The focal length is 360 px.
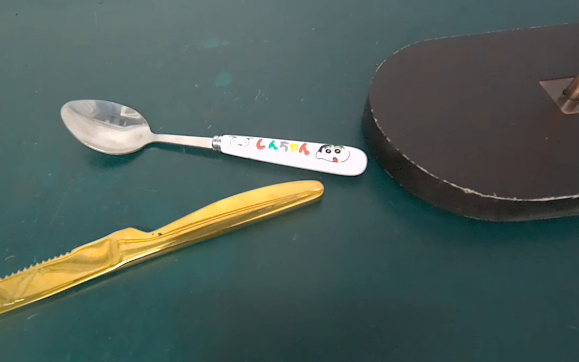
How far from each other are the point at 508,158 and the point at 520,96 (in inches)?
2.14

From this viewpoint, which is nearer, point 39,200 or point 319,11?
point 39,200

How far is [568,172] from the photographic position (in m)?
0.219

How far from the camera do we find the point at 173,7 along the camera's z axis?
33.2 cm

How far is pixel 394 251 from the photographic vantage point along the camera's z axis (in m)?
0.202

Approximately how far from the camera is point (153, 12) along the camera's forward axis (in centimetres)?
32.5

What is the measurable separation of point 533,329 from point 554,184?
0.071 m

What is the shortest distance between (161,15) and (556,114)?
303 millimetres

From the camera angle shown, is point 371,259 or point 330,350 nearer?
point 330,350

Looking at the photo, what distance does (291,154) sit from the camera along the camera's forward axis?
8.74 inches

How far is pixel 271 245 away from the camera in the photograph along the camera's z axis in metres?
0.195

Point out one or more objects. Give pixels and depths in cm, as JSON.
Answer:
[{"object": "steel spoon", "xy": [104, 129], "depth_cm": 21.5}, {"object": "gold serrated knife", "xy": [97, 259], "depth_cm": 17.2}]

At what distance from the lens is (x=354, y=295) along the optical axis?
7.22 inches

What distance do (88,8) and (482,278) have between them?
37.5 centimetres

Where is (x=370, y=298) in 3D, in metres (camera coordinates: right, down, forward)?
(0.038, 0.055, 0.183)

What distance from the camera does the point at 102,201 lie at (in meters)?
0.198

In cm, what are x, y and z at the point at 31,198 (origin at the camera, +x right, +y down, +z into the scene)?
(-15.9, 0.9, 19.3)
